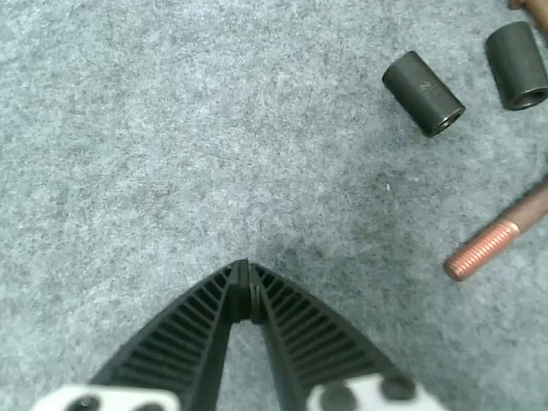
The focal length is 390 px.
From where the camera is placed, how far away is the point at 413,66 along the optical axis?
0.16 metres

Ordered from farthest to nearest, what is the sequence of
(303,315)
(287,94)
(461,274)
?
(287,94) → (461,274) → (303,315)

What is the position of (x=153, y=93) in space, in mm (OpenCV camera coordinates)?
(-55, -52, 180)

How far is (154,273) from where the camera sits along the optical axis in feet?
0.51

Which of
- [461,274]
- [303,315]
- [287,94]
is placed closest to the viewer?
[303,315]

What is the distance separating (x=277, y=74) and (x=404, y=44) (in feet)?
0.20

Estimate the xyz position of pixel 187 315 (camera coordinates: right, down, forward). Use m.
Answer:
(-0.022, 0.029, 0.102)

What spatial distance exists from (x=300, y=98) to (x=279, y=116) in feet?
0.04

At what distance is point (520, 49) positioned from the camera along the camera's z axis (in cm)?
16.5

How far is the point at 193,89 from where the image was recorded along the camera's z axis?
18.0 cm

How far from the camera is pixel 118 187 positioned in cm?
16.7

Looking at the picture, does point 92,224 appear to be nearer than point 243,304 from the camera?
No

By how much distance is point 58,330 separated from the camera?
15.1 centimetres

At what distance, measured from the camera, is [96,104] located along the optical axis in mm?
179

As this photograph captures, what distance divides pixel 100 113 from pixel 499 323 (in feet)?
0.62

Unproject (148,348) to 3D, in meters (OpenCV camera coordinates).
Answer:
(-0.029, 0.033, 0.089)

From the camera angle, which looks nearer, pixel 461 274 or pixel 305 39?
pixel 461 274

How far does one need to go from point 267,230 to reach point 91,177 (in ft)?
0.27

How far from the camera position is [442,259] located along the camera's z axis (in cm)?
15.7

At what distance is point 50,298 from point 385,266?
135mm

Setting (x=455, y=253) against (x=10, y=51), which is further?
(x=10, y=51)

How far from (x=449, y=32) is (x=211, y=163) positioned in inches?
5.15

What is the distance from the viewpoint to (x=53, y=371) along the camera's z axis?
0.482 feet
